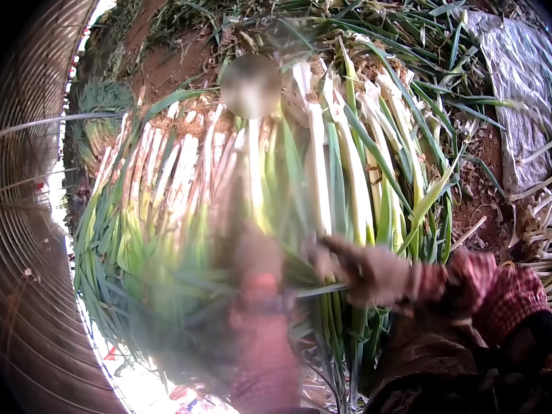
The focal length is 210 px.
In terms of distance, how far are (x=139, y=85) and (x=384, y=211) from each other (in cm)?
287.5

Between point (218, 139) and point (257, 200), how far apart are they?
0.23 meters

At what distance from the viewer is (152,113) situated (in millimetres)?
516

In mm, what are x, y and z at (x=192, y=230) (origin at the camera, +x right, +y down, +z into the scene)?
(-213, 58, 511)

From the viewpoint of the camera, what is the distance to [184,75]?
137.6 centimetres

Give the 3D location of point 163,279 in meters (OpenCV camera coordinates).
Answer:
(-0.305, 0.187, 0.486)

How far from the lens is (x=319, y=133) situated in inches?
17.14

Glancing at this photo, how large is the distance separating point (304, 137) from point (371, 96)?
191mm

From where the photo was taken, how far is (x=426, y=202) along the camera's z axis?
34.7cm

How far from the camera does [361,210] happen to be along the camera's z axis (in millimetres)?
399

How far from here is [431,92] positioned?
24.58 inches

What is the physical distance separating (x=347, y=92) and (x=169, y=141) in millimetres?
512

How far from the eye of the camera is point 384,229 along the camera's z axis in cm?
41.6

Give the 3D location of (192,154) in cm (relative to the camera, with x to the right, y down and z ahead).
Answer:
(-23.1, -14.5, 54.0)

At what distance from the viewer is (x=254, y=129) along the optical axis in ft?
1.57

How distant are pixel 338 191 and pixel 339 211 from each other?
0.132ft

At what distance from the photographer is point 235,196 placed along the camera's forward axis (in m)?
0.50
